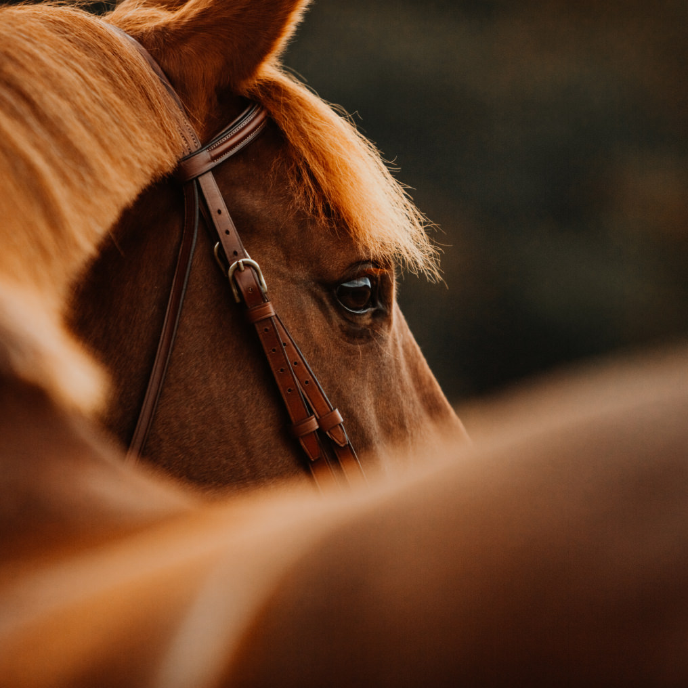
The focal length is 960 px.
The span of the brass buckle at pixel (242,268) along its longest direction is 3.6 cm.
